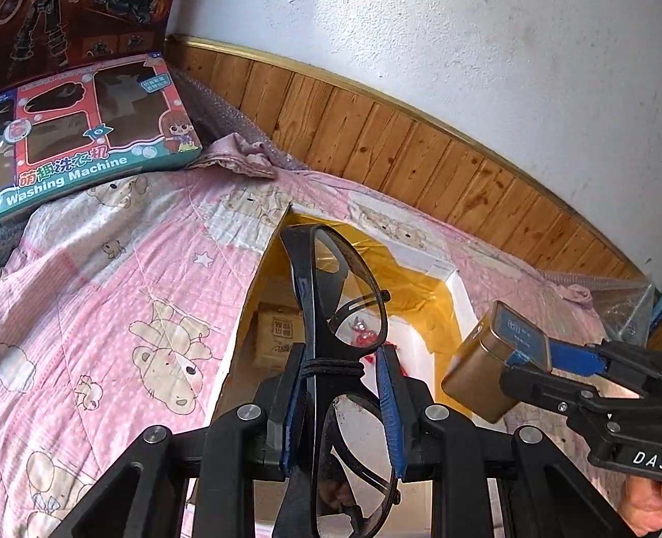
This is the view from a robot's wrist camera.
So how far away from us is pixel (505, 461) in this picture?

Pixel (505, 461) sits about 6.0 cm away.

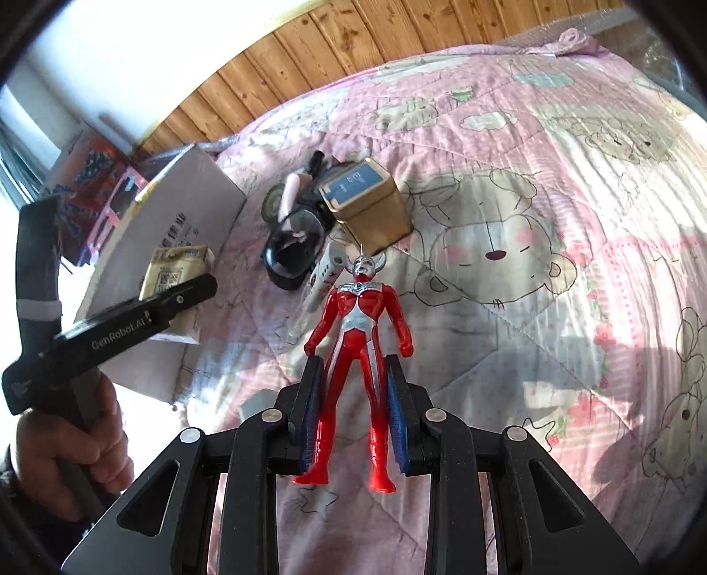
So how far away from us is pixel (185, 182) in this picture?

Pixel (185, 182) sits about 27.2 cm away.

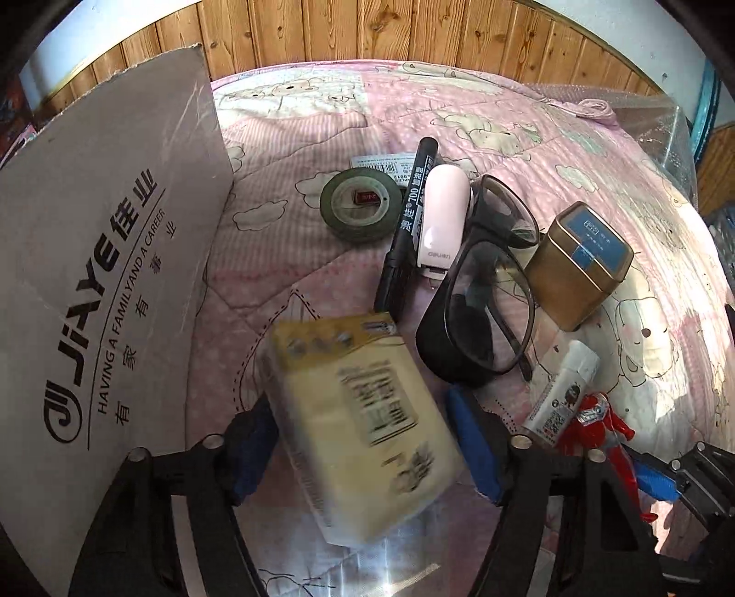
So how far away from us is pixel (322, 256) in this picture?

Pixel (322, 256) sits about 15.5 cm away.

